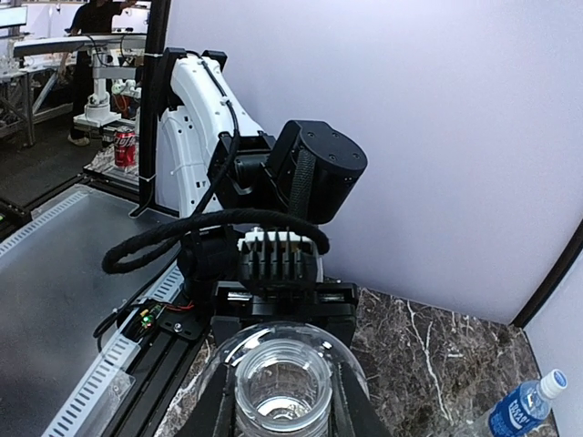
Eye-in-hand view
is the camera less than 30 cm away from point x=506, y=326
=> no
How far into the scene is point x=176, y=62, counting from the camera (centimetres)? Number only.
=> 37.4
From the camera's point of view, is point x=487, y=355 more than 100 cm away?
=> no
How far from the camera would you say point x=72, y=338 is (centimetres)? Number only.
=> 37.9
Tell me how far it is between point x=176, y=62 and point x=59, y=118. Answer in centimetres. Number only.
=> 372.7
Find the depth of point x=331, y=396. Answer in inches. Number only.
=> 3.2
